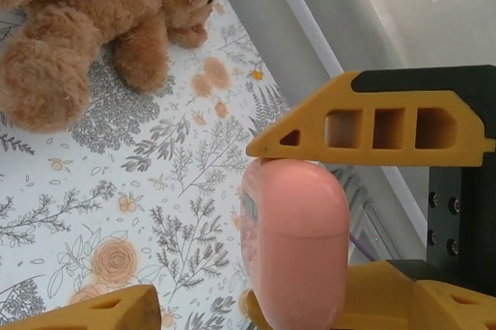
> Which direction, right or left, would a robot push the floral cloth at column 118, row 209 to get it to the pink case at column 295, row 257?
right
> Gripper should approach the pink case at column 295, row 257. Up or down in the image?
up
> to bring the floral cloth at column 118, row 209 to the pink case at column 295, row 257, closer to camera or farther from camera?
closer
